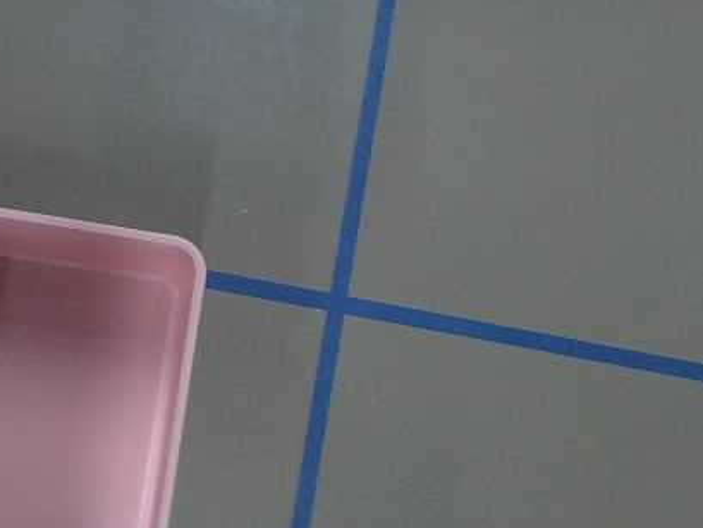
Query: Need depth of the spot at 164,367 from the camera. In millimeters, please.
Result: I'd estimate 418 mm.
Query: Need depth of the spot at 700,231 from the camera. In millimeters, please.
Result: I'd estimate 496 mm.
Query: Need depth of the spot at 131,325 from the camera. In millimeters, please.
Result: I'd estimate 417 mm.
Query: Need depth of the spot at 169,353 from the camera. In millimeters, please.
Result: I'd estimate 417 mm.
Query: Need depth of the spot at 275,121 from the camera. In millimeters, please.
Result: I'd estimate 447 mm.
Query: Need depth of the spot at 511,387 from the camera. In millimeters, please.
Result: I'd estimate 462 mm.
